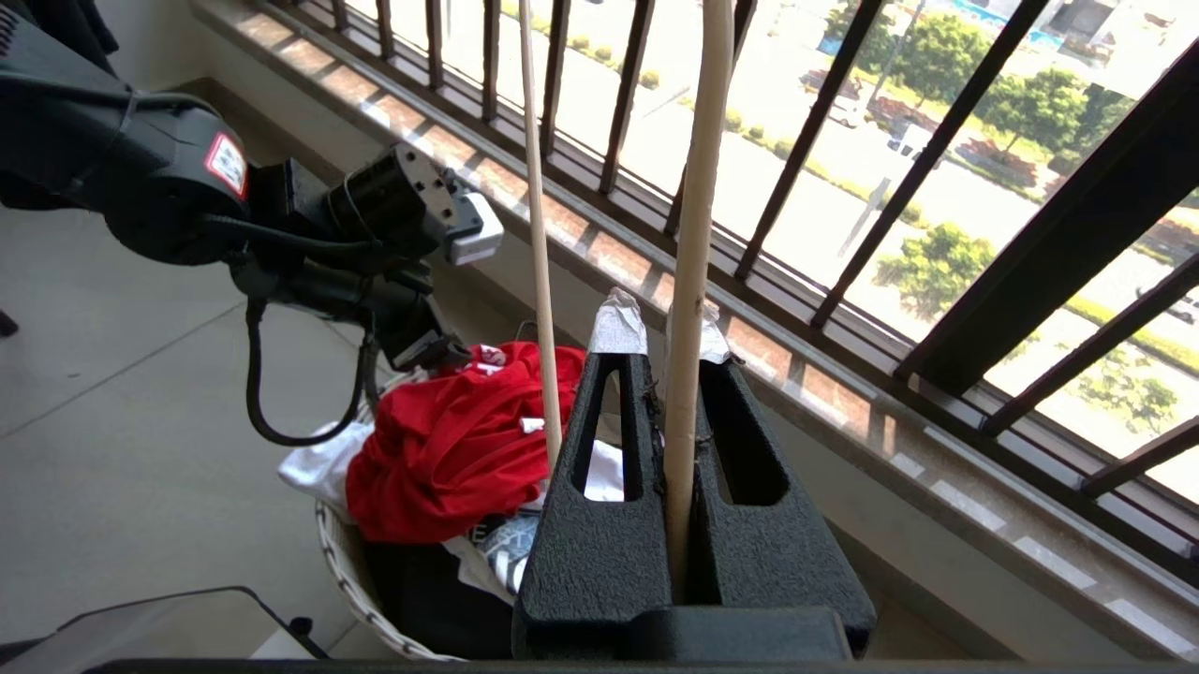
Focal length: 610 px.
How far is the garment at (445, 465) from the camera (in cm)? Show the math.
Real span ~ 14.9 cm
Edge pixels: (438, 377), (452, 537)
Span in pixels = sqrt((452 - 438)**2 + (537 - 377)**2) = 161 px
Depth = focal length * real span / span in pixels = 610 * 14.9 / 161 = 56.5 cm
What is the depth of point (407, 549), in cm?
58.6
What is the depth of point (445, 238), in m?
0.35
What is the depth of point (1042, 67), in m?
0.57
